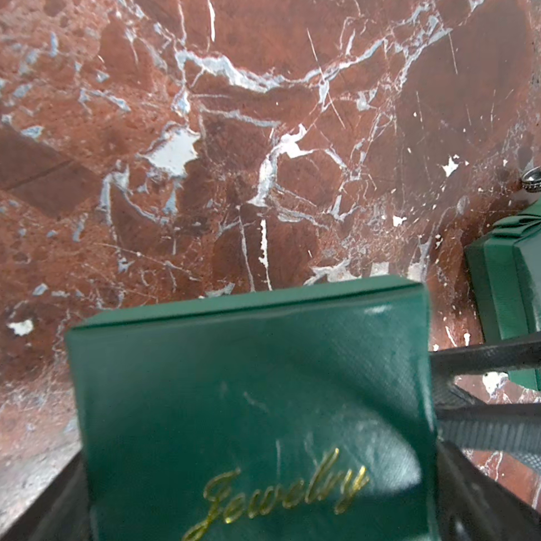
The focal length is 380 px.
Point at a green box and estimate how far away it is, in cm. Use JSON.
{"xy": [257, 404], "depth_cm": 8.6}
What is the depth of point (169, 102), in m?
0.145
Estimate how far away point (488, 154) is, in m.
0.235
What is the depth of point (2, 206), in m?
0.122
